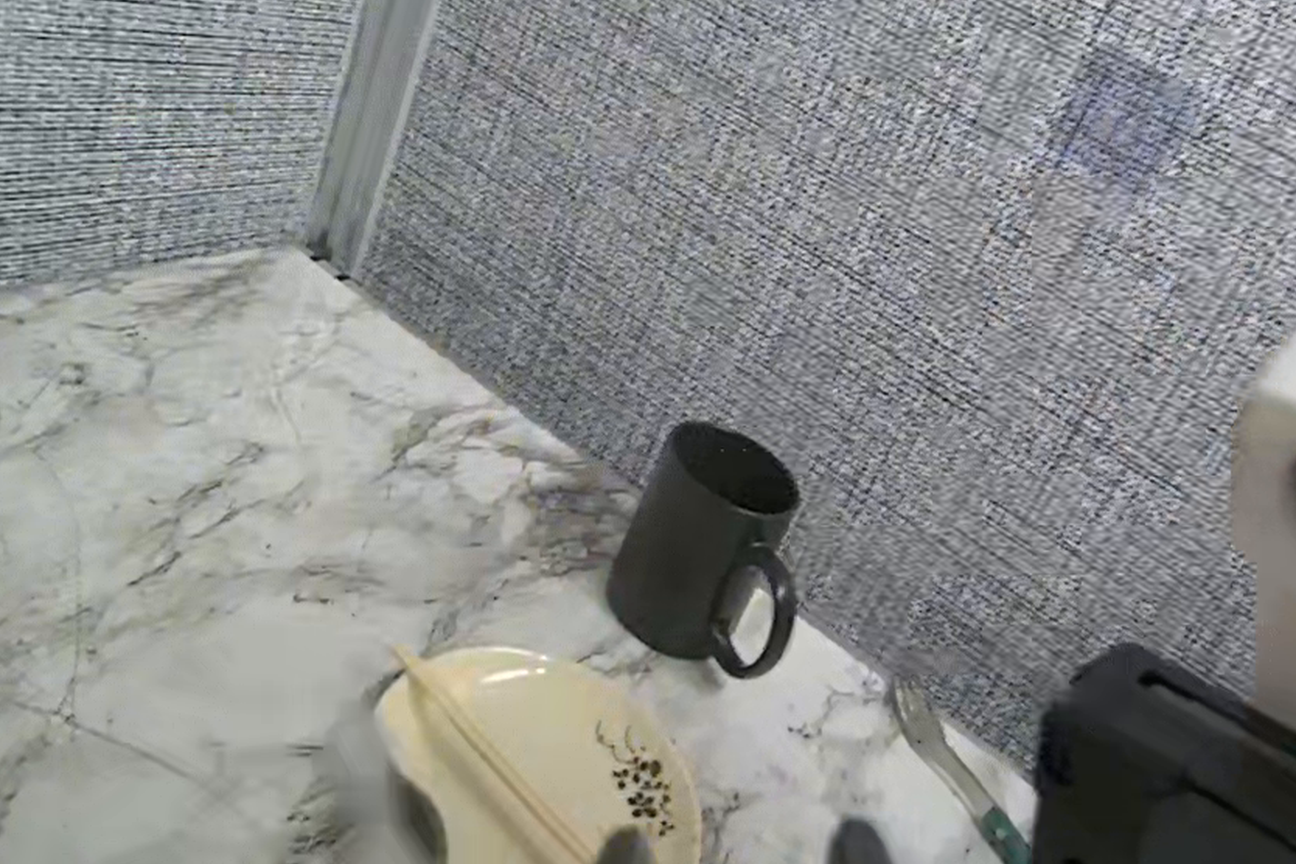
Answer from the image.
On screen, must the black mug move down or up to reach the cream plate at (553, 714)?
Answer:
Down
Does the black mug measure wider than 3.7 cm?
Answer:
Yes
